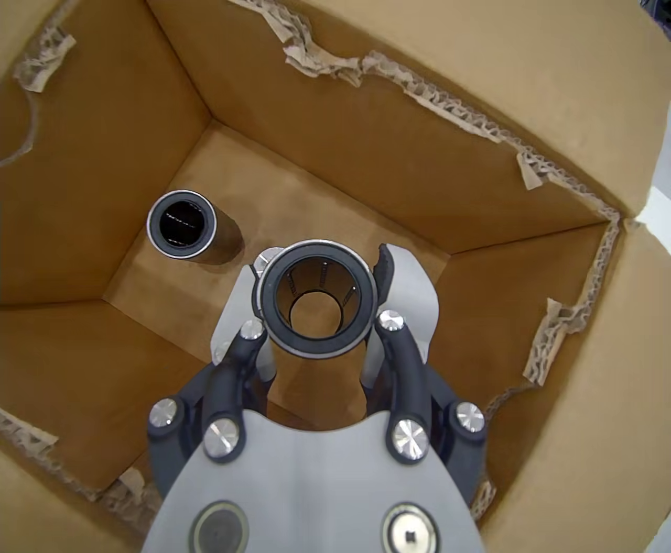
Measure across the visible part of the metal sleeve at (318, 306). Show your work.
Real span: about 4.9 cm
Opposite edges: (294, 243), (337, 356)
Apparent span = sqrt((337 - 294)^2 + (356 - 243)^2) = 121 px
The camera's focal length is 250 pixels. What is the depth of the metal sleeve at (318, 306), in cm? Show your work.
Depth = focal length * real span / apparent span = 250 * 4.9 / 121 = 10.1 cm
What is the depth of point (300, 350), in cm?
9.6
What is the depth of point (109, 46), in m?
0.132
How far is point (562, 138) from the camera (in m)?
0.100
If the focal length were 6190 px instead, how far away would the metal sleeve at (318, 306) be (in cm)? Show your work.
Depth = focal length * real span / apparent span = 6190 * 4.9 / 121 = 250.7 cm
